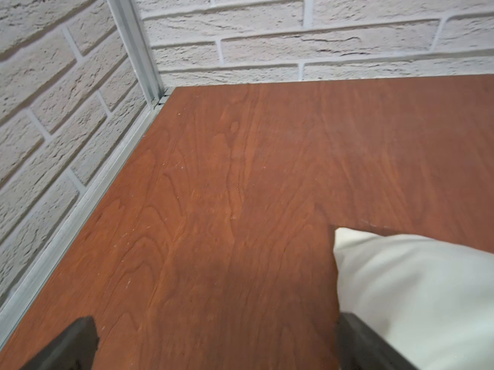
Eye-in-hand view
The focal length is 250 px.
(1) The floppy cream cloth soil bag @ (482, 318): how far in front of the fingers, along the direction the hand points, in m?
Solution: 0.021m.
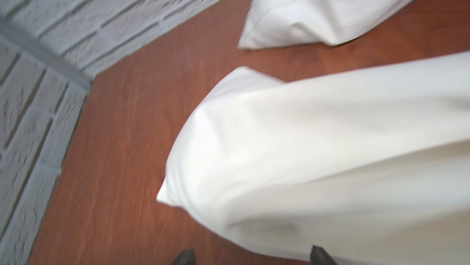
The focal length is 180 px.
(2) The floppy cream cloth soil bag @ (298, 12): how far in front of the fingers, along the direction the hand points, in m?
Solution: 0.206m.
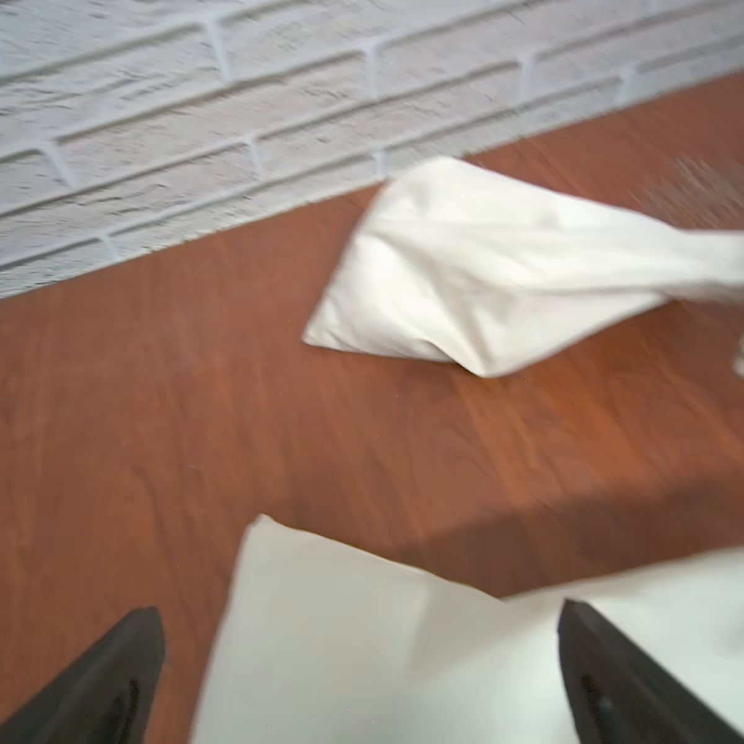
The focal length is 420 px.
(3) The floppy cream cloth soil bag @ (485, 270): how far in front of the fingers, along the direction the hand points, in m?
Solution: 0.218m.
